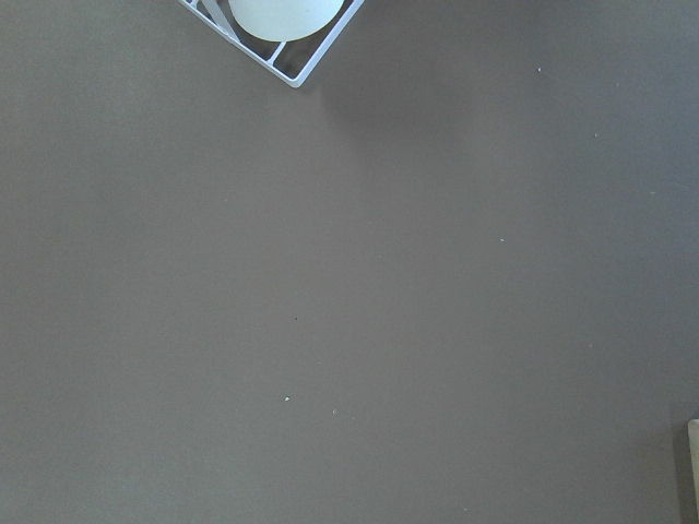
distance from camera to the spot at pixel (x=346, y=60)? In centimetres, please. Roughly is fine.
40cm
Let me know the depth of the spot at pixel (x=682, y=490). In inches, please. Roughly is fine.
15in
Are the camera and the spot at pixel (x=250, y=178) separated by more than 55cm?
no
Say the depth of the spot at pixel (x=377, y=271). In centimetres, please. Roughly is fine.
39cm
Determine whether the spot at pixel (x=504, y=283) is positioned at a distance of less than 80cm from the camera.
yes
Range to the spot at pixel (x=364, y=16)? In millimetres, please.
402mm
